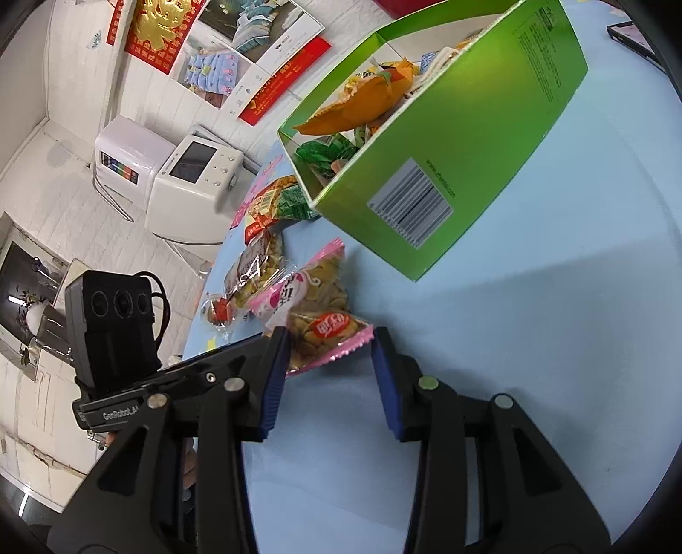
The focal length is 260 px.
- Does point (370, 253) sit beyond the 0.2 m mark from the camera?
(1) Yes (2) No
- 2
